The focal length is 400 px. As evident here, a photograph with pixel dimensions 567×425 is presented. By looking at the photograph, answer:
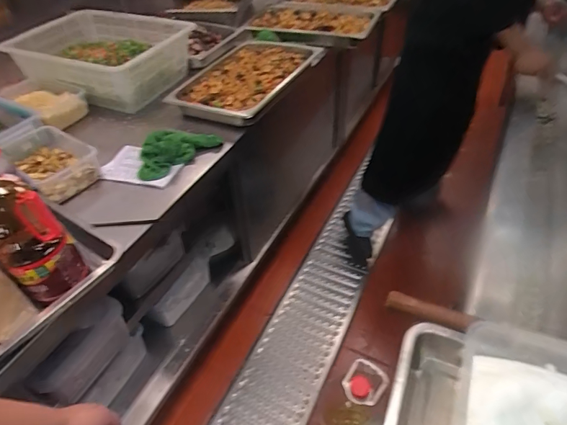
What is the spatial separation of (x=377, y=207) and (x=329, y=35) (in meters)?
0.747

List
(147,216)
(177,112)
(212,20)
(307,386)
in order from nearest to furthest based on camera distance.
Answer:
(147,216), (177,112), (307,386), (212,20)

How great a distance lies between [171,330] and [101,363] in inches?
15.95

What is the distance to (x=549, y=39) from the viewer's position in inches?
56.43

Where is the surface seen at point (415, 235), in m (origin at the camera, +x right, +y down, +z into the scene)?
(0.577, 0.103, 1.775)

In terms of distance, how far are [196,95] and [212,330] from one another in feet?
2.738

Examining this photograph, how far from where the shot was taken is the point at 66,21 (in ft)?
4.274

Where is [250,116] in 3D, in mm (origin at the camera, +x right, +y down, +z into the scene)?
(-93, -268, 1114)

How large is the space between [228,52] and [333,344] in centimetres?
116.3

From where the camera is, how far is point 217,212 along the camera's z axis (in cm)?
144.4

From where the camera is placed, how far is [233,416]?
1357 mm

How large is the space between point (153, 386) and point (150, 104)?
89.5 centimetres

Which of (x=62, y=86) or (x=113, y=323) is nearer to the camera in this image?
(x=113, y=323)

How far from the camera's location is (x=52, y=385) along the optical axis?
0.843 m

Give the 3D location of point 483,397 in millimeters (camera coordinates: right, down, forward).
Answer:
(250, 233, 510)

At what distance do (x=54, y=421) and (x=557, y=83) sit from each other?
4.997 feet

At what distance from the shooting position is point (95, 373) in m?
0.960

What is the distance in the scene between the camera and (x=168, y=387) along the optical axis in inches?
50.57

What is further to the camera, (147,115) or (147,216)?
(147,115)

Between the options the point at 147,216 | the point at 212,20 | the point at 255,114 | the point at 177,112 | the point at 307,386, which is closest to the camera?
the point at 147,216

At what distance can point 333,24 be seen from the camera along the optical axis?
5.217 ft

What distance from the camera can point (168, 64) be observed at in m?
1.403

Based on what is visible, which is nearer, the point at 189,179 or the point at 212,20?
the point at 189,179
